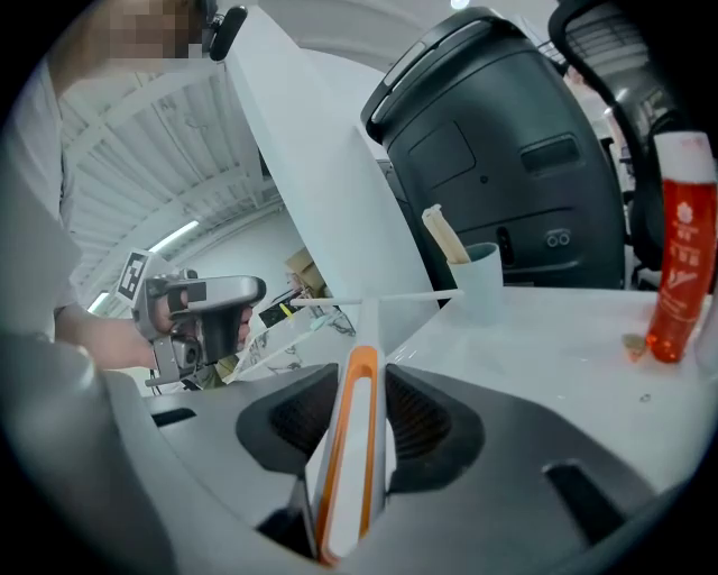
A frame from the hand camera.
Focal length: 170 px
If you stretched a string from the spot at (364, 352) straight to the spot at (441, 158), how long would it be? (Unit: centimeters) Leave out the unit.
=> 44.0
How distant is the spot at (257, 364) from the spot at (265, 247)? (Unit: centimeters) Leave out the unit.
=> 370.3
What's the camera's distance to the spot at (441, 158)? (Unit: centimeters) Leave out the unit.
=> 31.9
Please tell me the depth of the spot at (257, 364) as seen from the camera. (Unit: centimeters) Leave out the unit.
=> 46.1
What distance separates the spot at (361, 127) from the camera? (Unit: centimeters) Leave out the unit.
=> 38.9
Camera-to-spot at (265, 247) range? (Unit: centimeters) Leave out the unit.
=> 350.6
